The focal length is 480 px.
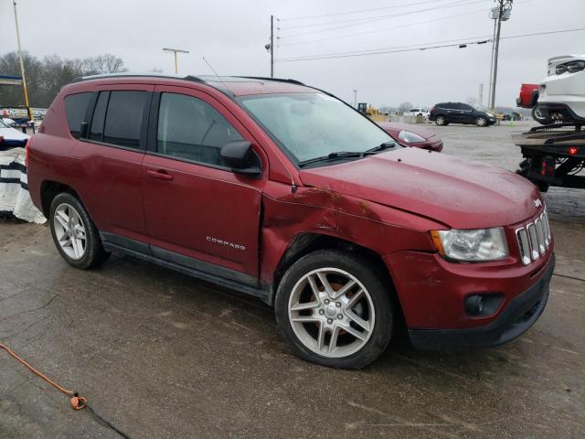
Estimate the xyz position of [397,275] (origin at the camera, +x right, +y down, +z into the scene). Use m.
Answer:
(0.57, 0.31, 2.62)

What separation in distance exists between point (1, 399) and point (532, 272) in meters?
3.07

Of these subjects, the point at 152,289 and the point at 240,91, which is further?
the point at 152,289

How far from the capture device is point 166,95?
369 centimetres

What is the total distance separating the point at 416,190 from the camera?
2721 millimetres

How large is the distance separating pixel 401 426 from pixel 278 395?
2.29 ft

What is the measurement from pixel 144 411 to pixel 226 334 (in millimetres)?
925

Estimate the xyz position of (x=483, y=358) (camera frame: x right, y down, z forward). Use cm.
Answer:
(124, 91, 313)

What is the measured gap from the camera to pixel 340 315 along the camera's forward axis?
291 centimetres

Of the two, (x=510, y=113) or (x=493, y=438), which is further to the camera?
(x=510, y=113)

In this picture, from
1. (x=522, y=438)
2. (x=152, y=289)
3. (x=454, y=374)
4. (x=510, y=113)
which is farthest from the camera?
(x=510, y=113)

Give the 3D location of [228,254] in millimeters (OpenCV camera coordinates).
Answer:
(-440, 244, 3326)

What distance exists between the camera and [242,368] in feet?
9.89

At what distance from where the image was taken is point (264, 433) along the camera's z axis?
8.02 ft

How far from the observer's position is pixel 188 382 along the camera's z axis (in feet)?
9.40

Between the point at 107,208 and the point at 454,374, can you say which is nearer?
the point at 454,374

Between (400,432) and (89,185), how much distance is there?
320 cm

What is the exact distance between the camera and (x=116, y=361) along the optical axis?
309cm

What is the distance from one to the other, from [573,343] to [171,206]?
3013 millimetres

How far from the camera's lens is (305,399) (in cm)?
271

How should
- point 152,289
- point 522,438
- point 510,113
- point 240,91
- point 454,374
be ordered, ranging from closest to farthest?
1. point 522,438
2. point 454,374
3. point 240,91
4. point 152,289
5. point 510,113

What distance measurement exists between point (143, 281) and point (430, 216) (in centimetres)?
290

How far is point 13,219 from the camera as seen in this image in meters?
6.79
